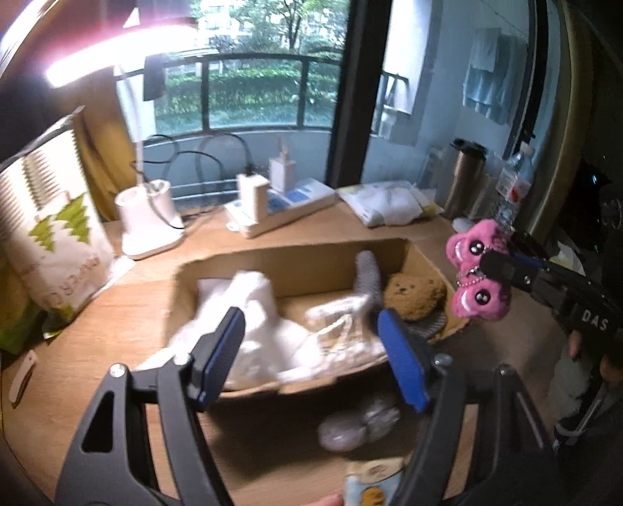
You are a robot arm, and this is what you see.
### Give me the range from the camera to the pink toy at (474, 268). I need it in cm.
14.4 centimeters.

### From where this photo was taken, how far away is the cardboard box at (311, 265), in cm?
25.4 centimeters.

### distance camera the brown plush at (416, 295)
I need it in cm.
21.6 centimeters.

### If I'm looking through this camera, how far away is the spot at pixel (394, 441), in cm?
15.6 centimeters.

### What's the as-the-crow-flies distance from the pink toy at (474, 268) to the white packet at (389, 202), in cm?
28.0 centimeters.

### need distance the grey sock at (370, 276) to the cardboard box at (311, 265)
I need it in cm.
6.4 centimeters.

